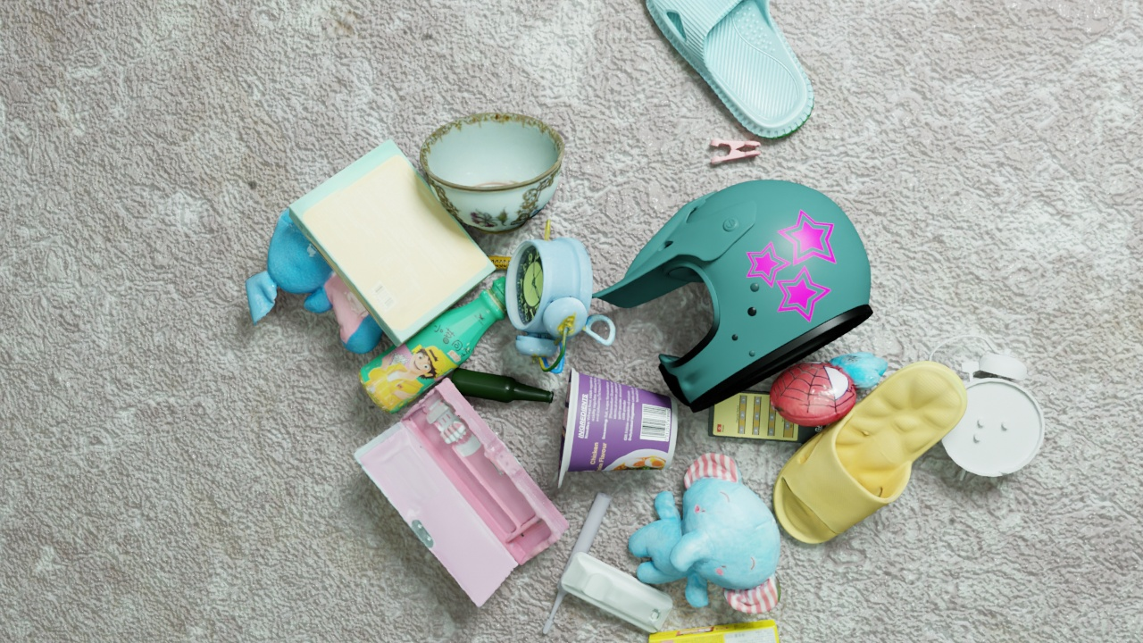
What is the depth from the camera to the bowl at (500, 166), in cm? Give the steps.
Opposite edges: (419, 163), (562, 163)
Actual span across the view: about 16.3 cm
Span in the image = 562 - 419 = 143 px
Focal length: about 820 px
Distance = focal length * actual span / span in the image = 820 * 16.3 / 143 = 93.5 cm
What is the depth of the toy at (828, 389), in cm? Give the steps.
Opposite edges: (769, 393), (886, 369)
Actual span across the view: about 13.1 cm
Span in the image = sqrt((886 - 769)^2 + (393 - 369)^2) = 119 px
Distance = focal length * actual span / span in the image = 820 * 13.1 / 119 = 90.3 cm
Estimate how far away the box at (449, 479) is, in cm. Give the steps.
Opposite edges: (402, 417), (523, 564)
Actual span across the view: about 22.0 cm
Span in the image = sqrt((523 - 402)^2 + (564 - 417)^2) = 190 px
Distance = focal length * actual span / span in the image = 820 * 22.0 / 190 = 94.9 cm
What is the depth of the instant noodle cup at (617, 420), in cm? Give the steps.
Opposite edges: (563, 427), (677, 427)
Actual span across the view: about 13.0 cm
Span in the image = 677 - 563 = 114 px
Distance = focal length * actual span / span in the image = 820 * 13.0 / 114 = 93.5 cm
